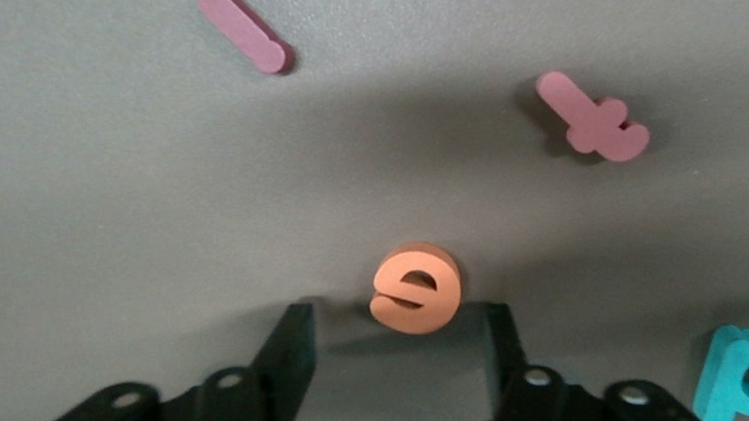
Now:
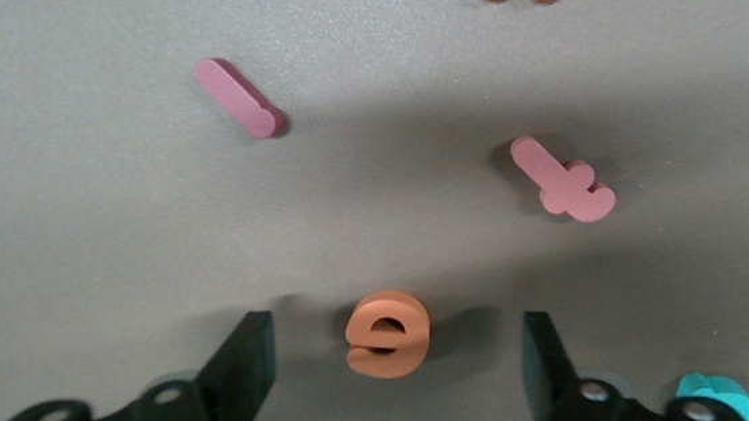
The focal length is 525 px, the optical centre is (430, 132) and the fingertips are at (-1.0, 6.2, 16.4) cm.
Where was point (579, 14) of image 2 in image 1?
out of view
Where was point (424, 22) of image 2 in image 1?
out of view
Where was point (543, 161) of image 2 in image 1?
[572, 96]
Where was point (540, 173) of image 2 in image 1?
[568, 109]
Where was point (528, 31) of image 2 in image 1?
out of view
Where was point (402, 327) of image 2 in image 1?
[432, 281]
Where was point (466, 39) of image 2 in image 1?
out of view
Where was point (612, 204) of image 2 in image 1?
[645, 142]
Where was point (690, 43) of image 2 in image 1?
out of view
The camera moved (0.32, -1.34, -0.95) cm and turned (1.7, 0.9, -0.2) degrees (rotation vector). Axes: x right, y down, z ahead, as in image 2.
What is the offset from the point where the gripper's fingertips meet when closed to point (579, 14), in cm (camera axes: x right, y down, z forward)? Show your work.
Same point in image 1: out of view, so can't triangulate
Estimated depth ≈ 15.0 cm
Right of the camera = (x - centre x) · depth / focal length = (579 - 430) · 15.0 / 525 = 4.3 cm
Down from the camera = (y - centre y) · depth / focal length = (14 - 132) · 15.0 / 525 = -3.4 cm
From the fingertips = (right, down, depth) - fingertips = (4.3, -3.4, 15.0) - (-1.0, 6.2, 16.4) = (5.3, -9.6, -1.4) cm
Between the fingers? no
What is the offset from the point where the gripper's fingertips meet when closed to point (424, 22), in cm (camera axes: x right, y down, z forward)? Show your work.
Same point in image 1: out of view, so can't triangulate
Estimated depth ≈ 15.0 cm
Right of the camera = (x - centre x) · depth / focal length = (424 - 430) · 15.0 / 525 = -0.2 cm
Down from the camera = (y - centre y) · depth / focal length = (22 - 132) · 15.0 / 525 = -3.1 cm
From the fingertips = (right, down, depth) - fingertips = (-0.2, -3.1, 15.0) - (-1.0, 6.2, 16.4) = (0.8, -9.3, -1.4) cm
Between the fingers? no
